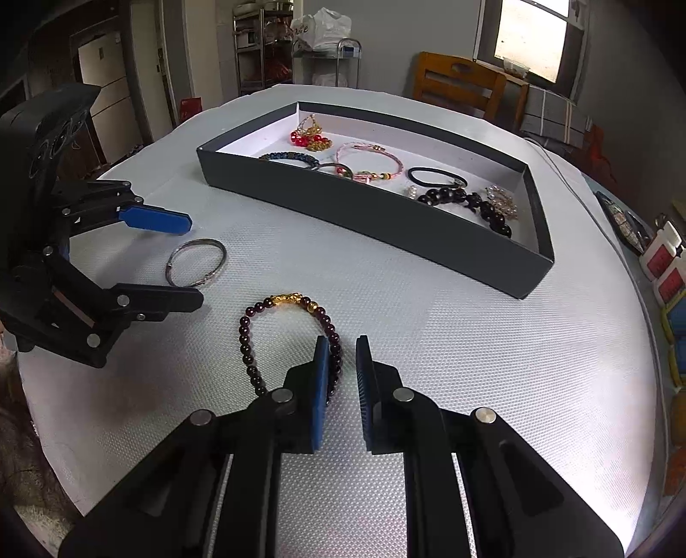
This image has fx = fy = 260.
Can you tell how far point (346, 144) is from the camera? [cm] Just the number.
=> 27.5
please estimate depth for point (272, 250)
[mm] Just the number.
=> 171
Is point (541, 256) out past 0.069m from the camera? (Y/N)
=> Y
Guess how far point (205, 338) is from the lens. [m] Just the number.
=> 0.129
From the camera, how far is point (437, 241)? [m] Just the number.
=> 0.155
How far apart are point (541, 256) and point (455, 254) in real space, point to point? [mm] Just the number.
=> 56
